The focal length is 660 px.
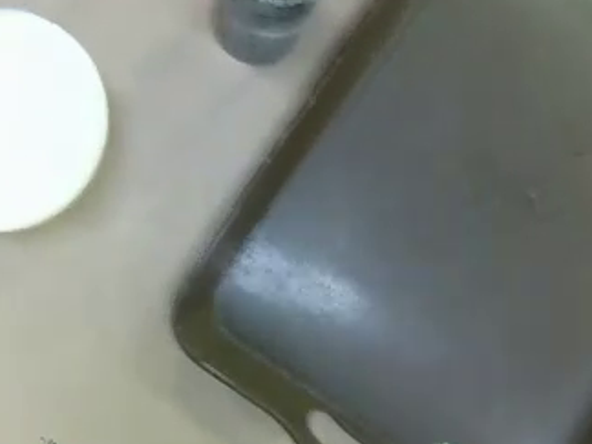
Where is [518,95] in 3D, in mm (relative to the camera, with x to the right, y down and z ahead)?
(141, -81, 400)

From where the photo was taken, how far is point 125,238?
0.366 m

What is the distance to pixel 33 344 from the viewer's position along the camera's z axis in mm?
356

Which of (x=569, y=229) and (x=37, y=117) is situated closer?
(x=37, y=117)

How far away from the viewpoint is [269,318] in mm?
372

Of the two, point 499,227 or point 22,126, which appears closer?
point 22,126

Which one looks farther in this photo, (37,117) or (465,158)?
(465,158)

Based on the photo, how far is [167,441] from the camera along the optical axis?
36.4 centimetres

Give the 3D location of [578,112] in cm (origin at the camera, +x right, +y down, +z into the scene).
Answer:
(18.6, -7.4, 40.6)

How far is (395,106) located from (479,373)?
16.8 cm

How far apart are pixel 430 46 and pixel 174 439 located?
28.1 cm

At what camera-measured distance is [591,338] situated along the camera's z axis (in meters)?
0.399

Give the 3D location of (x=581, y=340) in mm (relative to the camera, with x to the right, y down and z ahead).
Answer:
(187, 73, 398)

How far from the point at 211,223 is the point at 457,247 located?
5.77 inches

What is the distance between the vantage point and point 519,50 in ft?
1.321

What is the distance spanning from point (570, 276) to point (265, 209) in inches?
7.84

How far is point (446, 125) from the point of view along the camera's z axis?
0.392m

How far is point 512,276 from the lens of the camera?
15.48 inches

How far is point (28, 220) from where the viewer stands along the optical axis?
0.312 m

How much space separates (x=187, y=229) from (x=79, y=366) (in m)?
0.101

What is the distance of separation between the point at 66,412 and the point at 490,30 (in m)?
0.350
